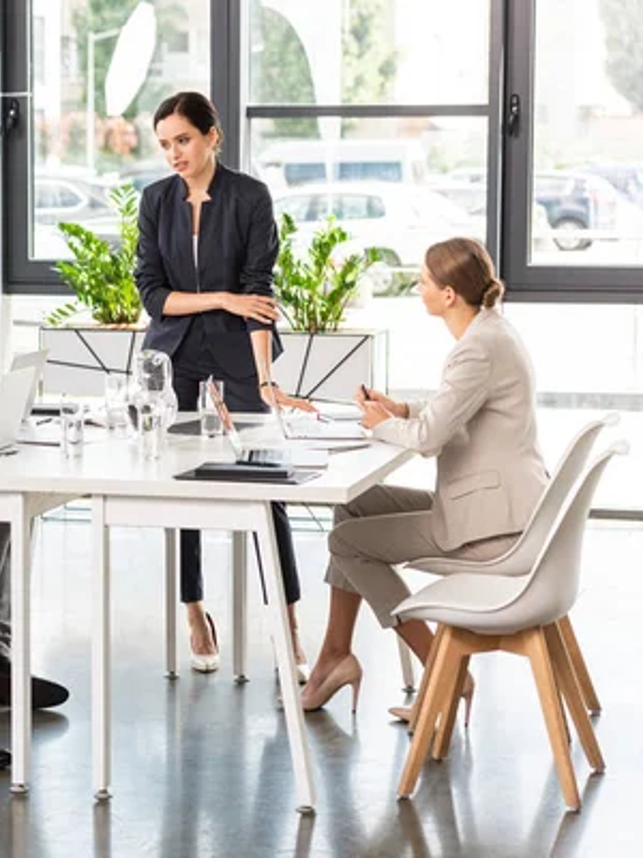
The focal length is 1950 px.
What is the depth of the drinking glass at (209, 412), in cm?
498.0
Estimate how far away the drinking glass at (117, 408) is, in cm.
510.5
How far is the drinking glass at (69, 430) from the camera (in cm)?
468.8
